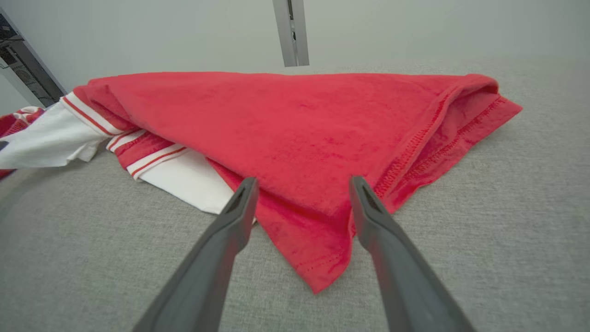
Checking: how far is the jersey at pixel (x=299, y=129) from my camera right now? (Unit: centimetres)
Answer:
17.0
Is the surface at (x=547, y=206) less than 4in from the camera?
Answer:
no
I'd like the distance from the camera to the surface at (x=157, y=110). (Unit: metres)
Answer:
0.212
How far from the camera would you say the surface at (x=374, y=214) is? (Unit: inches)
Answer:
3.2
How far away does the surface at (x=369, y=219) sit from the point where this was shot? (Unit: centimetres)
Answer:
8.0
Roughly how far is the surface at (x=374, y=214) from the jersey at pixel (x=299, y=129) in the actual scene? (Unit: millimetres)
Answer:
102
